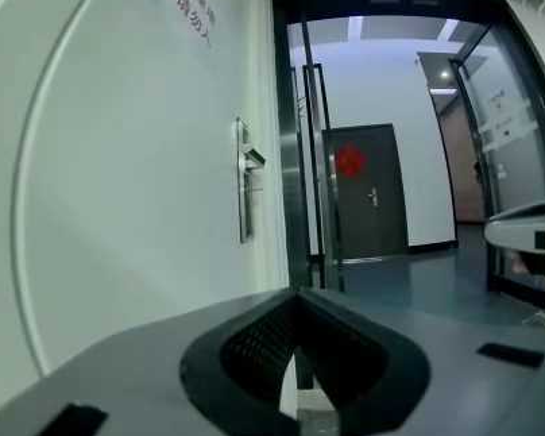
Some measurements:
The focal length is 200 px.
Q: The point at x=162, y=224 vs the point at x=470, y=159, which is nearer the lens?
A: the point at x=162, y=224
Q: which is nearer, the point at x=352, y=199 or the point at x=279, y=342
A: the point at x=279, y=342
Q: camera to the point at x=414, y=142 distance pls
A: 2.68 m
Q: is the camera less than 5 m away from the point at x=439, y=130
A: yes
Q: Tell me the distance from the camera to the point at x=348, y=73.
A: 2.88 m
